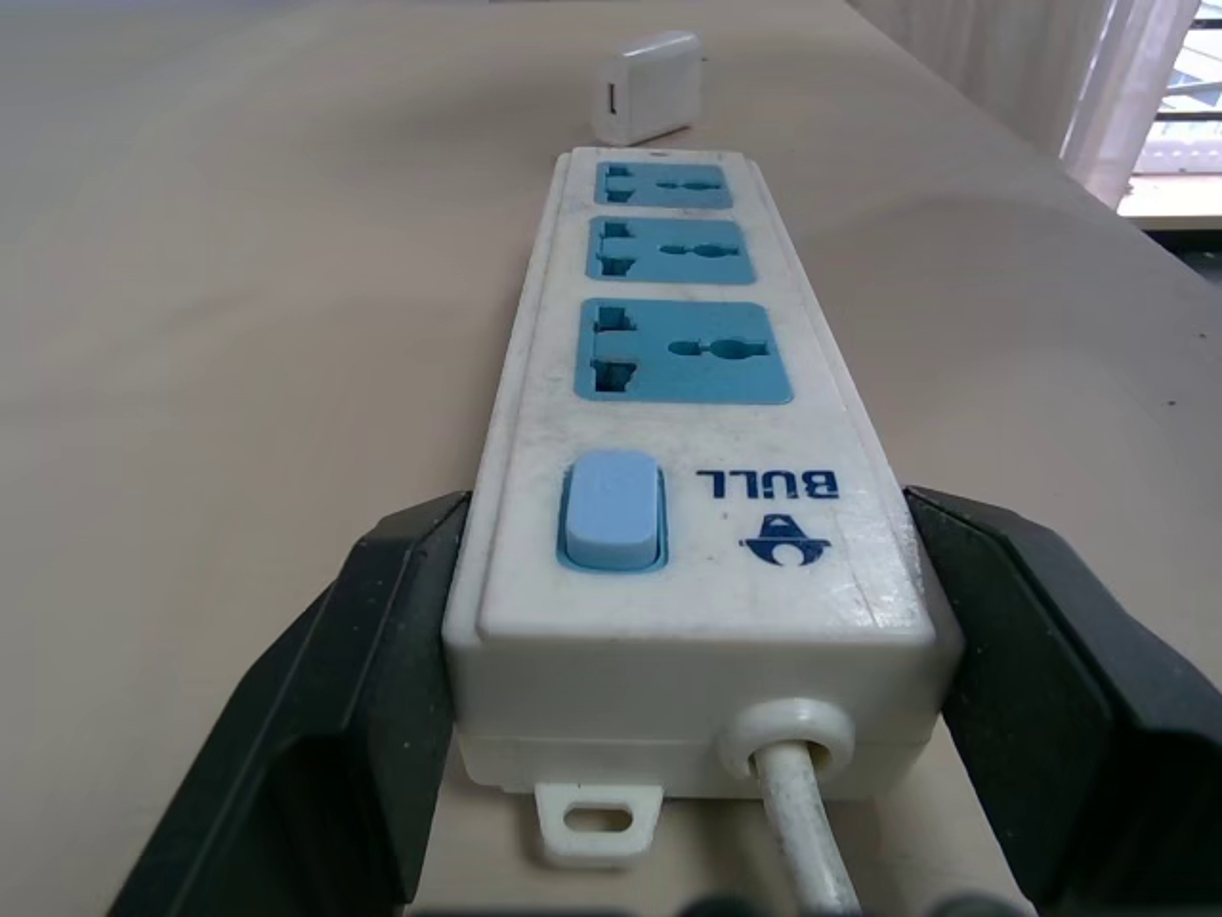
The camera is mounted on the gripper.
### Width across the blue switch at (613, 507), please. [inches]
About 0.5 in

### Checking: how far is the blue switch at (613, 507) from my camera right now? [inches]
About 3.5 in

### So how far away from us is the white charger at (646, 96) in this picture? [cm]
About 28.7 cm

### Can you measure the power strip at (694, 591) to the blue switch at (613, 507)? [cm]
About 1.4 cm

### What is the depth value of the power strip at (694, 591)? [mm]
About 83 mm

